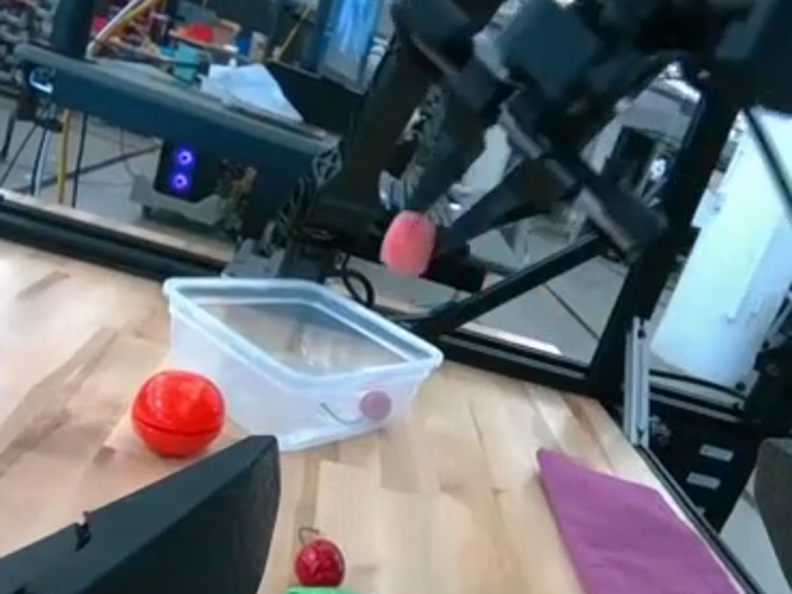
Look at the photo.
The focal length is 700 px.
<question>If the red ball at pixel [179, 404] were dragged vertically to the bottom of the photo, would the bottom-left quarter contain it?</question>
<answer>yes</answer>
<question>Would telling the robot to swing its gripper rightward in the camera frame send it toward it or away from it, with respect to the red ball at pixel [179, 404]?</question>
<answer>away from it</answer>
